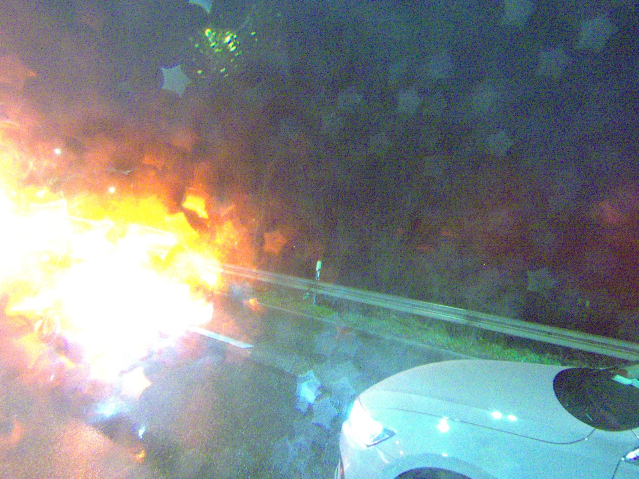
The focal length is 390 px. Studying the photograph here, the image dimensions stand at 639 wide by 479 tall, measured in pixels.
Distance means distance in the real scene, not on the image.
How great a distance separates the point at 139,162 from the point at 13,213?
11.7 m

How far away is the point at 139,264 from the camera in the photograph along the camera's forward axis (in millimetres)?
4477

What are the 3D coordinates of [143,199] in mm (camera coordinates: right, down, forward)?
(-9895, -2155, 22816)

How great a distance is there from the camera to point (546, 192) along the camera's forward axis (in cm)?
2566

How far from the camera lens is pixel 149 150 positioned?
3778 cm

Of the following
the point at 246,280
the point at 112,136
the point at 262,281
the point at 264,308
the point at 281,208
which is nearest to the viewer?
the point at 264,308

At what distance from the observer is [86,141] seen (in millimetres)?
36975

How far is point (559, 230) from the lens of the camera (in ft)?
75.5

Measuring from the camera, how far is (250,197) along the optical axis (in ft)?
64.7

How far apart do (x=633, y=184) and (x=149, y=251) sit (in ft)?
46.6

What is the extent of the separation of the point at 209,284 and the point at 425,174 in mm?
9709

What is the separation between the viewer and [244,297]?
35.0 feet

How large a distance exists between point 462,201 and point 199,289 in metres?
11.1

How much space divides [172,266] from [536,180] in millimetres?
12714

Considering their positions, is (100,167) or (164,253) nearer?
(164,253)

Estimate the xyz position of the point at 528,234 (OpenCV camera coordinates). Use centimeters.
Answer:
(1419, -35, 2615)

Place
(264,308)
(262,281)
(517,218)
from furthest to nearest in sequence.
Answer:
(517,218), (262,281), (264,308)

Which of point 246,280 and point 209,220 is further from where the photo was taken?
point 209,220

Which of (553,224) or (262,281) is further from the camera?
(553,224)

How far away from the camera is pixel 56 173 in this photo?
34.5 meters

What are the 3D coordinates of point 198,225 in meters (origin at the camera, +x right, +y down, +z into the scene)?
(-6.95, -0.78, 23.04)

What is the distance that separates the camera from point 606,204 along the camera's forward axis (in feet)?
43.8

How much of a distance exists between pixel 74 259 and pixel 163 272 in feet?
3.09
